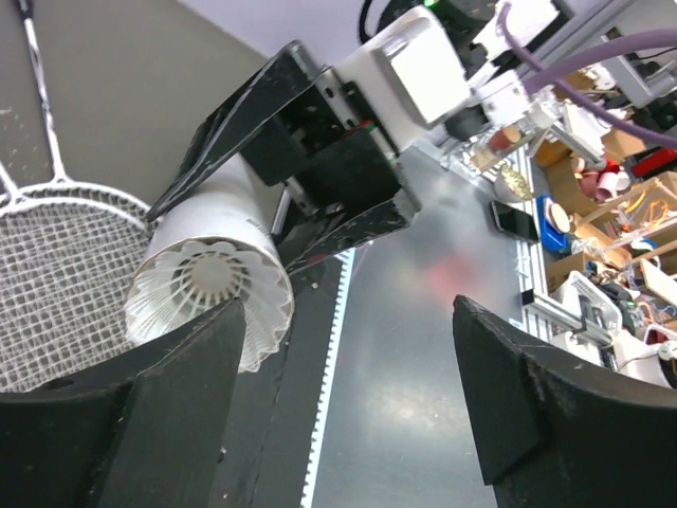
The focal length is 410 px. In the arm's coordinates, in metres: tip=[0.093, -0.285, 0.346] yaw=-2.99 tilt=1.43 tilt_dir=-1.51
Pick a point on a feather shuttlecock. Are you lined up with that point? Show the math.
Feather shuttlecock: pixel (217, 280)
Where the gripper would land if it went straight down: (172, 424)
Error right in the image ~ -0.037 m, after correcting for the viewing angle (in raw pixels, the point is right of the landing spot)
Error up in the image ~ 0.021 m
Image right, in the arm's axes = (cos(yaw), sin(yaw)) = (cos(-2.99), sin(-2.99)) = (-0.989, -0.151)
Image up, in the arm's axes = (-sin(yaw), cos(yaw)) = (0.151, -0.989)
Move = error right * image right + error up * image up = -0.037 * (-0.989, -0.151) + 0.021 * (0.151, -0.989) = (0.040, -0.015) m
New position = tip + move = (0.093, -0.285) + (0.040, -0.015) = (0.133, -0.300) m
Length of the move = sqrt(0.040**2 + (-0.015)**2) = 0.043 m
Lined up (within 0.02 m)? 0.043 >= 0.02, so no
